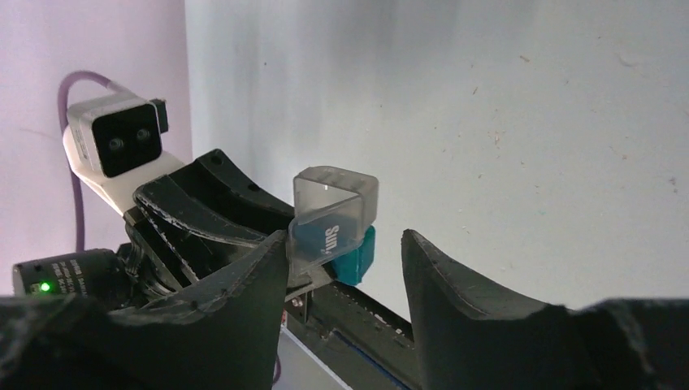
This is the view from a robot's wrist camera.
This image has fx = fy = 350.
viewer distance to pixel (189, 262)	8.0 inches
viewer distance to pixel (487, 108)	9.8 inches
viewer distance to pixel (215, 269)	8.1 inches
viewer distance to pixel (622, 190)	8.0 inches
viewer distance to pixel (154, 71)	23.6 inches
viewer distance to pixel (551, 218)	9.2 inches
